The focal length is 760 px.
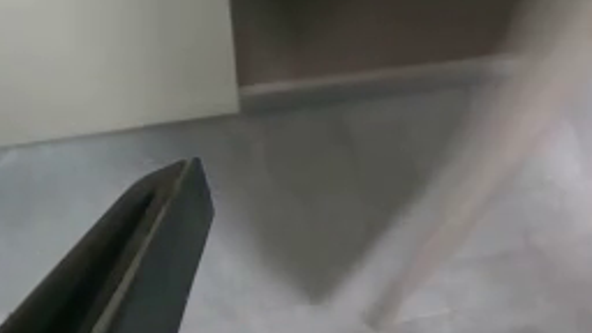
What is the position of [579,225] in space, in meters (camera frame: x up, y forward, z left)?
(-0.069, 0.838, -0.333)

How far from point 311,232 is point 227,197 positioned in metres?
0.098

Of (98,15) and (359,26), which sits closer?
(98,15)

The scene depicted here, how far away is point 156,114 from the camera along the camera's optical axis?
74.6 cm

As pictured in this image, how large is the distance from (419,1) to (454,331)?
0.358m

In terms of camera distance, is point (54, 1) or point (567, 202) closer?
point (54, 1)

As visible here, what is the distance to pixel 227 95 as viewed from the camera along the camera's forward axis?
73.7cm

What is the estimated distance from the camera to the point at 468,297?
2.647ft

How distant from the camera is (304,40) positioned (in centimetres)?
77.2

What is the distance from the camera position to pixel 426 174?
86.2 centimetres

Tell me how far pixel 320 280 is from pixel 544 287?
25.2 centimetres

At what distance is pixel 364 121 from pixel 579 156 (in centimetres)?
26.6

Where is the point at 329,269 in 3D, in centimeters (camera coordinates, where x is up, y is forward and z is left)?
(-11.3, 82.0, -3.9)

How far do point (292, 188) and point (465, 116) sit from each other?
227 millimetres

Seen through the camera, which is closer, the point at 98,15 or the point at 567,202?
the point at 98,15

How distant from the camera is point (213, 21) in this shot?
620 mm

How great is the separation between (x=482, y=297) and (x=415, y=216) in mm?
120

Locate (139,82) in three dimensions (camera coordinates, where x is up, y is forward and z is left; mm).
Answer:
(71, 687, 130)

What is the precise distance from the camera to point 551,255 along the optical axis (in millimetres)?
824

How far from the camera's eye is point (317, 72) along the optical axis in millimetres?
758

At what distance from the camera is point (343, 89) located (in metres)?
0.861
